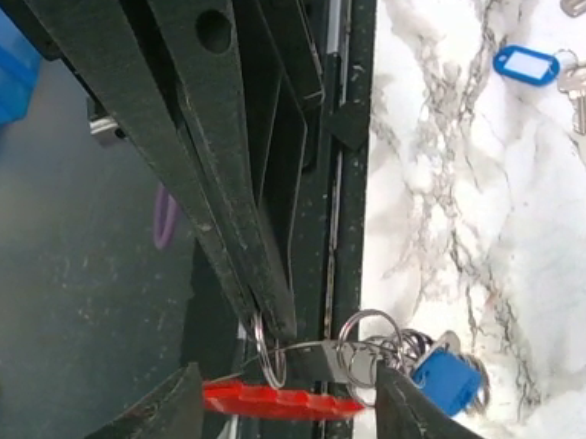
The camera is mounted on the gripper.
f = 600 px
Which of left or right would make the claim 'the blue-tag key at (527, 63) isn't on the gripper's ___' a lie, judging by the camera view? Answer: Right
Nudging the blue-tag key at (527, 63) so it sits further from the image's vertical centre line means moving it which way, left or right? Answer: Right
